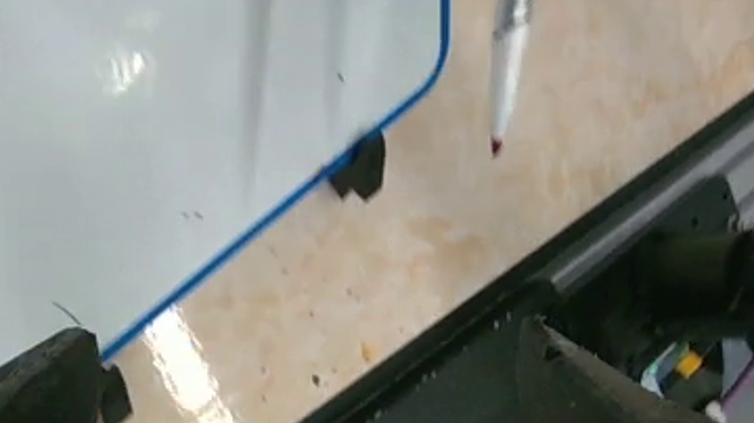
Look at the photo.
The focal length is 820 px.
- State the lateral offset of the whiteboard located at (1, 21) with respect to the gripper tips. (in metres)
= 0.079 to the left
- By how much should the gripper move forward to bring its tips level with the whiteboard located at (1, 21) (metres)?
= 0.097
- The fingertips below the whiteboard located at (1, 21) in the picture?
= yes
